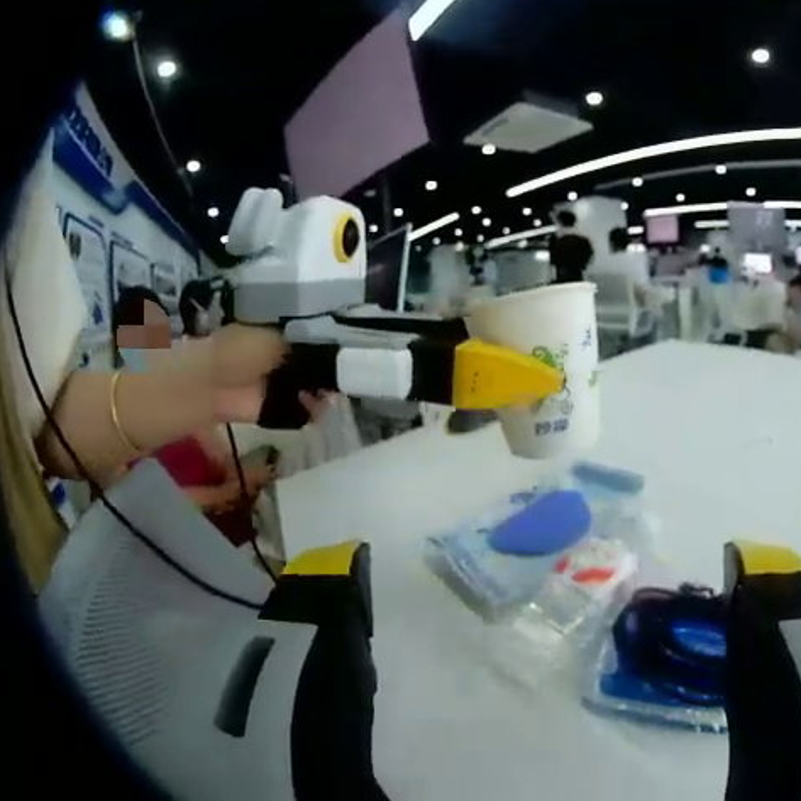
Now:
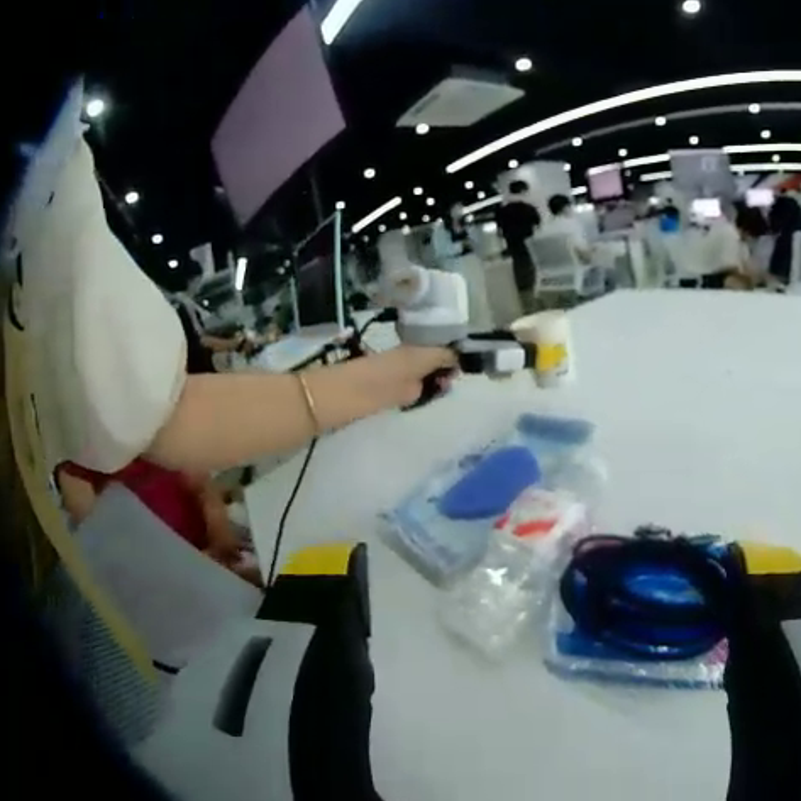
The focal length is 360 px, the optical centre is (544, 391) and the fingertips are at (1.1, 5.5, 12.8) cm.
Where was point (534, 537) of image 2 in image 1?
[592, 584]
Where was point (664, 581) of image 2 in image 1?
[704, 635]
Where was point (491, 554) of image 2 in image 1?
[546, 595]
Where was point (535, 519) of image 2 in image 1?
[595, 567]
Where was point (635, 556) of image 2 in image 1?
[682, 610]
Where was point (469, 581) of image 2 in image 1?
[518, 617]
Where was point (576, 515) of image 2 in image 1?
[631, 566]
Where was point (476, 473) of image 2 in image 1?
[528, 511]
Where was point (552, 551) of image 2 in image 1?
[608, 598]
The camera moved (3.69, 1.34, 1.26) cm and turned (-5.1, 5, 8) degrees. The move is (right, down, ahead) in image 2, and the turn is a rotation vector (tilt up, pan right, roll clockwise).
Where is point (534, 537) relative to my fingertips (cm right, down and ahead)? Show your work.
Same point in image 1: (592, 584)
Lens distortion: too large to triangulate
Estimated depth ≈ 21.6 cm
Right of the camera ≈ -0.6 cm
Down from the camera ≈ 9.3 cm
From the fingertips = (right, down, depth) − fingertips = (-0.6, 9.3, 21.6) − (1.1, 5.5, 12.8) = (-1.7, 3.8, 8.8) cm
If I closed now, would that point be between the fingertips? no
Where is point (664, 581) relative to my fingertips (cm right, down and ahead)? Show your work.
Same point in image 1: (704, 635)
Lens distortion: too large to triangulate
Estimated depth ≈ 19.8 cm
Right of the camera ≈ 7.7 cm
Down from the camera ≈ 12.2 cm
From the fingertips = (right, down, depth) − fingertips = (7.7, 12.2, 19.8) − (1.1, 5.5, 12.8) = (6.6, 6.7, 7.0) cm
If I closed now, would that point be between the fingertips? no
